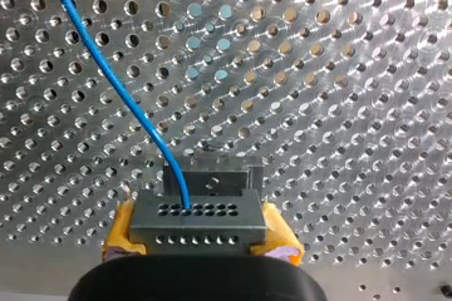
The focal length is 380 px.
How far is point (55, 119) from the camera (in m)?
0.28
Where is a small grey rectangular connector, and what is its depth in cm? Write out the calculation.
Position in the image: (217, 228)
Edge pixels: (131, 223), (264, 221)
Apparent span = √((264 − 131)² + (223 − 221)²) = 133 px
Actual span ≈ 4.1 cm
Depth = focal length × actual span ÷ apparent span = 380 × 4.1 ÷ 133 = 11.7 cm
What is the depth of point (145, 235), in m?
0.12
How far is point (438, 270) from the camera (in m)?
0.32
